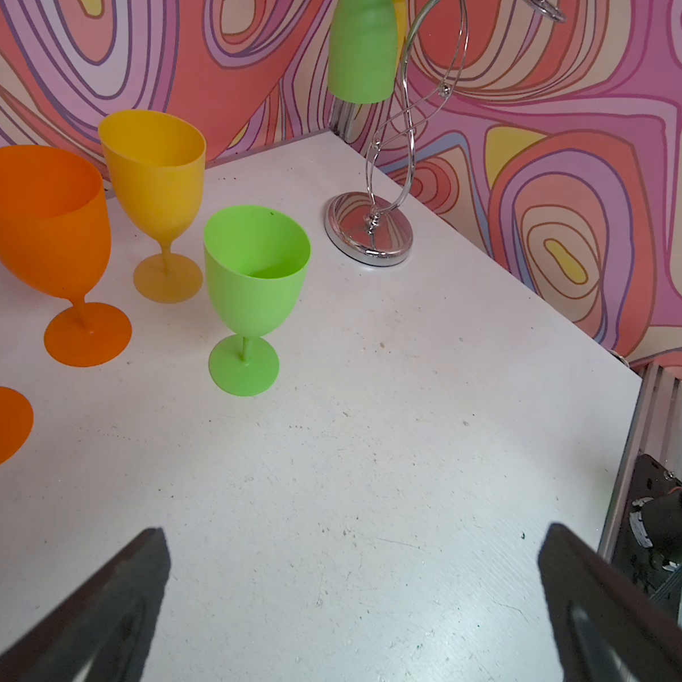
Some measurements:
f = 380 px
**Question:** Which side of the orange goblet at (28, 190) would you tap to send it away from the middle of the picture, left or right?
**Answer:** Right.

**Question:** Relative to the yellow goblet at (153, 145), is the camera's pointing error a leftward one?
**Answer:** No.

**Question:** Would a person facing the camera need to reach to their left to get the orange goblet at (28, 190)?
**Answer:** No.

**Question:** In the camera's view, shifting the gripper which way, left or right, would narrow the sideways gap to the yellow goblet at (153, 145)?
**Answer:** Left.

